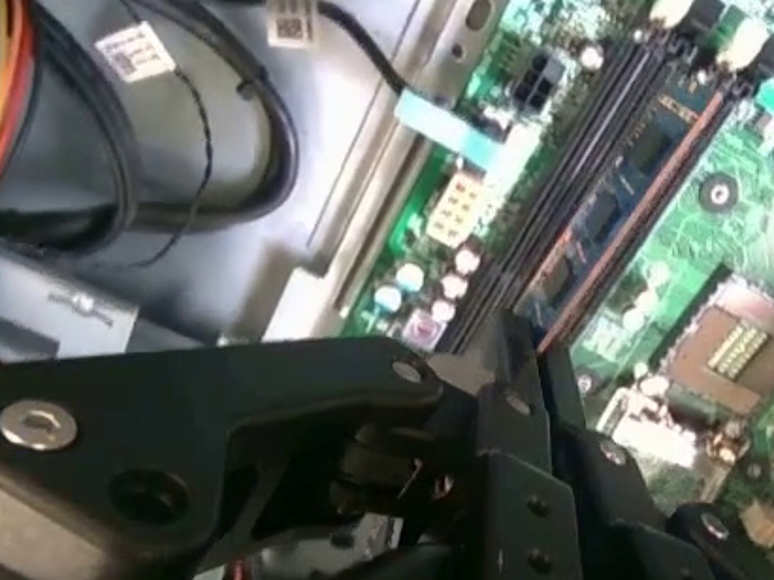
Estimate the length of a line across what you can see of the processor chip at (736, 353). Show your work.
Physical size ≈ 3.9 cm
Endpoints: (707, 398), (772, 301)
Size in the image = √((772 − 707)² + (398 − 301)²) = 117 px
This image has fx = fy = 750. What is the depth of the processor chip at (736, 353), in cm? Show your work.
Depth = focal length × physical size ÷ size in the image = 750 × 3.9 ÷ 117 = 25.0 cm
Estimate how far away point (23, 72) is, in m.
0.170
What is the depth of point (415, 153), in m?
0.224
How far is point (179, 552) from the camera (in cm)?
6.6
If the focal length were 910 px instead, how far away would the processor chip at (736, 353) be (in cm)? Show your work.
Depth = focal length × physical size ÷ size in the image = 910 × 3.9 ÷ 117 = 30.3 cm
